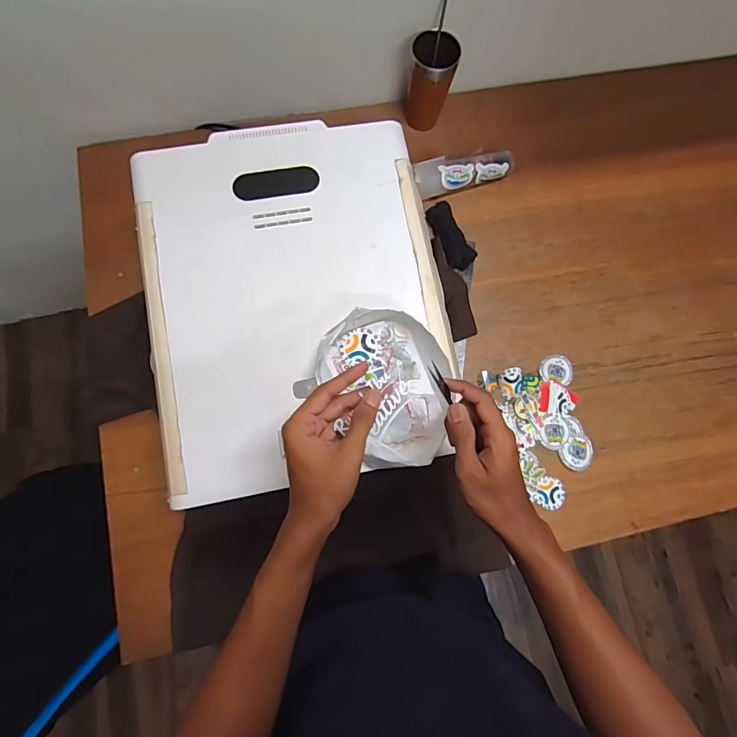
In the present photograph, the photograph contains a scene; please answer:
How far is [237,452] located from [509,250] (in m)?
0.61

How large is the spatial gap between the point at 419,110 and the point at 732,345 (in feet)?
2.40

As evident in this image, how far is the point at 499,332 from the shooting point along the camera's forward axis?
751 mm

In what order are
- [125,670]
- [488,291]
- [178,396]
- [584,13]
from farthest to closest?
[125,670]
[584,13]
[488,291]
[178,396]

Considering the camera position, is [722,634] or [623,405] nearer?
[623,405]

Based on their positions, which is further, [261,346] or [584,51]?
[584,51]

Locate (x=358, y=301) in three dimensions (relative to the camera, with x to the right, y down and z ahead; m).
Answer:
(-0.013, -0.094, 0.578)

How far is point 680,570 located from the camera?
145.5 centimetres

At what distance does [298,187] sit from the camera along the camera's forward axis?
0.60 metres

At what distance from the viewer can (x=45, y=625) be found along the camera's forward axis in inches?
35.26

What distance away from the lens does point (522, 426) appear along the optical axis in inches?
28.52

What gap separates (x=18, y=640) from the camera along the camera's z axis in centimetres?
85.0

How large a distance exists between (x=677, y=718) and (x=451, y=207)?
744 millimetres

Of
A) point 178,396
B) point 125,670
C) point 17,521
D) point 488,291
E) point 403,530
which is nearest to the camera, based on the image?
point 178,396

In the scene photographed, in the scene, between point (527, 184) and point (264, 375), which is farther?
point (527, 184)

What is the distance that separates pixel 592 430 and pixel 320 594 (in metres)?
0.53

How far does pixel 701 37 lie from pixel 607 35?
199 millimetres

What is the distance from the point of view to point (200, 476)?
53.1 cm

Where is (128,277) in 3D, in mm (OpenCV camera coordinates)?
(-432, -163, 747)

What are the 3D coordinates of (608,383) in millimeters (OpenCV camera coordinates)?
(434, 28, 750)

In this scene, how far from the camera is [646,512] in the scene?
0.71 m

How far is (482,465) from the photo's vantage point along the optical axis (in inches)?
15.30

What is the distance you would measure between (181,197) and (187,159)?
0.06 m
